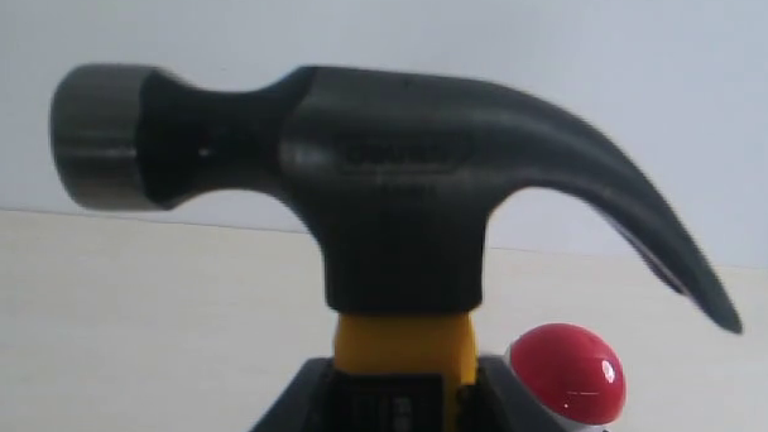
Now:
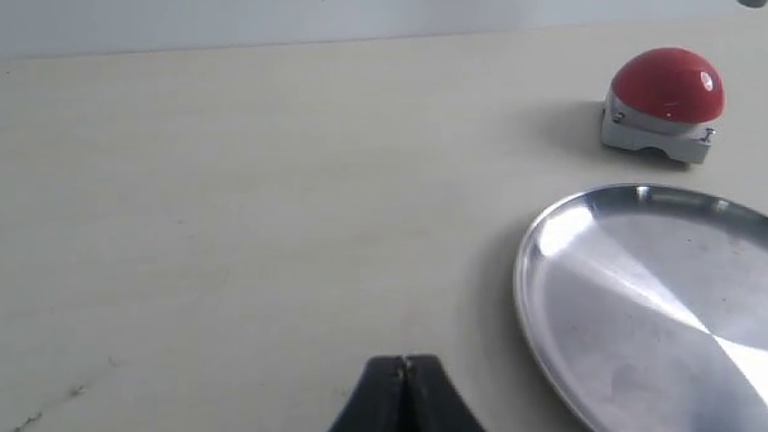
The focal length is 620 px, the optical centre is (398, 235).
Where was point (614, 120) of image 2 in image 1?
hidden
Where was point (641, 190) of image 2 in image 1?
out of view
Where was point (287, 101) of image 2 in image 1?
[132, 311]
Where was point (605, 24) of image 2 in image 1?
[515, 250]
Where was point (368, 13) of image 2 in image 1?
[262, 207]
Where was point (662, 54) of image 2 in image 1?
[562, 333]
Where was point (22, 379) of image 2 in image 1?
out of view
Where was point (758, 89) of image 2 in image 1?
[656, 357]
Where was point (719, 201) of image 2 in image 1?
out of view
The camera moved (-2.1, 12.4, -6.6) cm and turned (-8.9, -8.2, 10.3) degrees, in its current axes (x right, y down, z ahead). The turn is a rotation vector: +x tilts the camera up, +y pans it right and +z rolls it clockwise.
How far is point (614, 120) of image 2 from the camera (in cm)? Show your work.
Same point in image 1: hidden, so can't triangulate
Depth by eye ≈ 53.7 cm
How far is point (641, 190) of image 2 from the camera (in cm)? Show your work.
Same point in image 1: out of view, so can't triangulate
Depth by eye ≈ 47.3 cm
